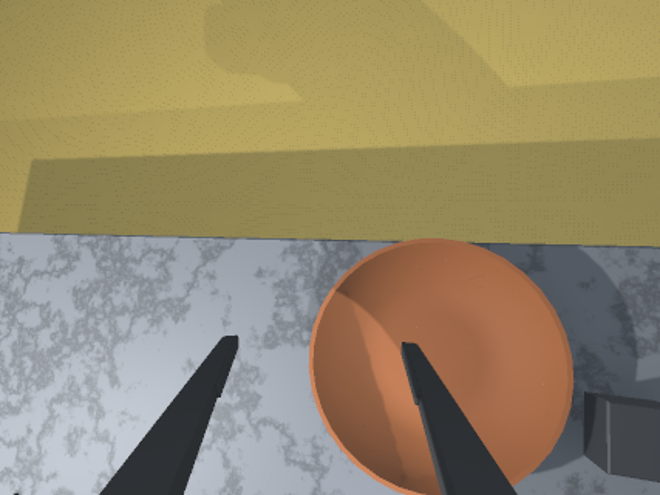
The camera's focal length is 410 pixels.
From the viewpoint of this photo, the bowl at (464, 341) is 285 mm away.
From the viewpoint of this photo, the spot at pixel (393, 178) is 1016 mm away.
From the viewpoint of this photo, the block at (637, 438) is 223 mm away.
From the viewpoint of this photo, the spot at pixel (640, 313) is 267 mm away.
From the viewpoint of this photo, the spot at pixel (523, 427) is 252 mm away.
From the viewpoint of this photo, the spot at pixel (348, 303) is 291 mm away.
